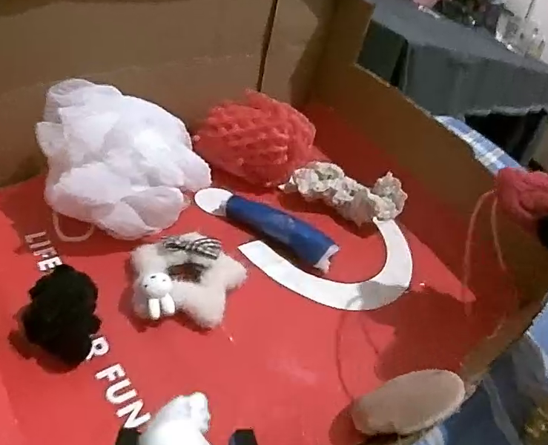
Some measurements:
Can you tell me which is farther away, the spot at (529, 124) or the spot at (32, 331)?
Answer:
spot at (529, 124)
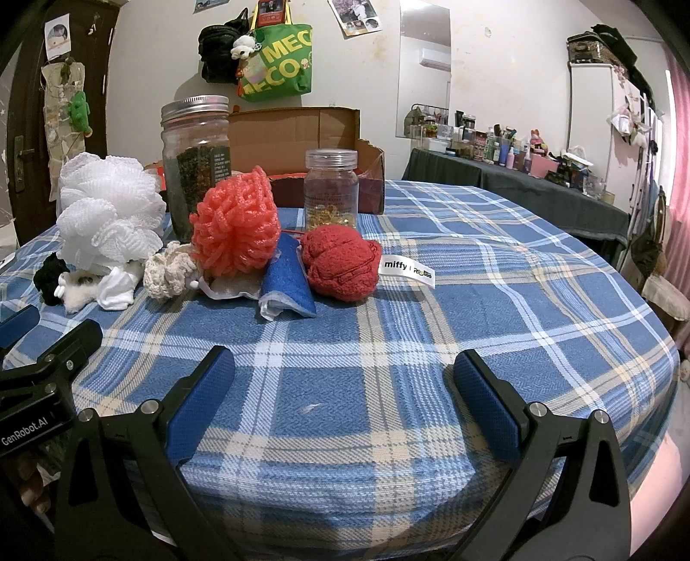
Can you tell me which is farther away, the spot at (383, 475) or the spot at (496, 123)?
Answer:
spot at (496, 123)
